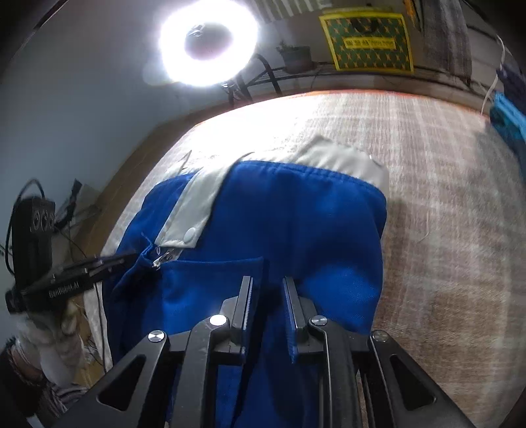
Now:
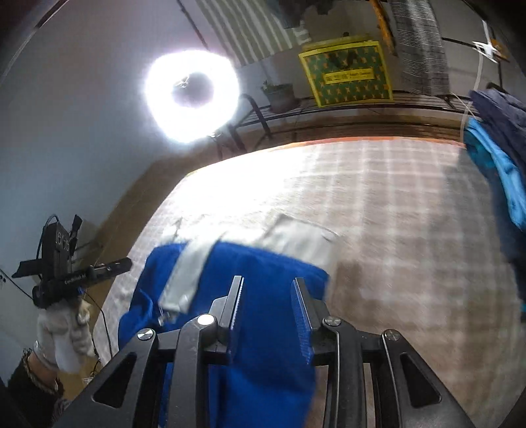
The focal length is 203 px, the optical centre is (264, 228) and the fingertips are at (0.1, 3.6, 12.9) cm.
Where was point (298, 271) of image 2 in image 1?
[349, 187]
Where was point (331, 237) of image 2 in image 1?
[379, 165]
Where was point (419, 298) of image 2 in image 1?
[469, 247]
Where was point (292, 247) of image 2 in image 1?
[338, 163]
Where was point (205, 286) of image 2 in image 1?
[221, 214]
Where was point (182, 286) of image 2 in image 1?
[189, 216]
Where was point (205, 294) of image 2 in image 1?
[220, 225]
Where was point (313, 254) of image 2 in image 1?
[364, 172]
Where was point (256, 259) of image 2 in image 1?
[294, 174]
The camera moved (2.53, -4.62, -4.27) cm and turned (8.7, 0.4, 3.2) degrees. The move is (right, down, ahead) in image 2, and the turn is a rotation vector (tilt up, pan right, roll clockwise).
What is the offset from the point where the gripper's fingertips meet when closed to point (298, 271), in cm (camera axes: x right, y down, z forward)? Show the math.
In image 1: (349, 187)
Lens distortion: small
Corrected for the turn = (349, 187) rotated by (-8.7, -0.4, -3.2) degrees = (344, 214)
Shift in y = 214 - 271 = -57 px
Pixels from centre = 214 - 228 = -14 px
Depth = (focal length * move down - pixels from centre * move ahead) / shift = (203 * (-4.62) - (-14) * (-4.27)) / (-57) = (-937.86 - 59.78) / (-57) = -997.64 / (-57) = 17.5 cm
Right of the camera = (x - centre x) * depth / focal length = (298 - 264) * 17.5 / 203 = 2.9 cm
Down from the camera = (y - centre y) * depth / focal length = (271 - 228) * 17.5 / 203 = 3.7 cm
From the fingertips = (right, down, depth) - fingertips = (2.9, 3.7, 17.5) - (0.1, 3.6, 12.9) = (2.8, 0.1, 4.6) cm
Is that point where the fingertips would close? no
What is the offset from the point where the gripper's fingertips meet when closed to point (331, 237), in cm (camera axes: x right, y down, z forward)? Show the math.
In image 1: (379, 165)
Lens distortion: too large to triangulate
Depth by eye: about 20.2 cm
Right of the camera: about 6.9 cm
Down from the camera: about 1.0 cm
From the fingertips = (right, down, depth) - fingertips = (6.9, 1.0, 20.2) - (0.1, 3.6, 12.9) = (6.8, -2.6, 7.3) cm
Is that point where the fingertips would close? no
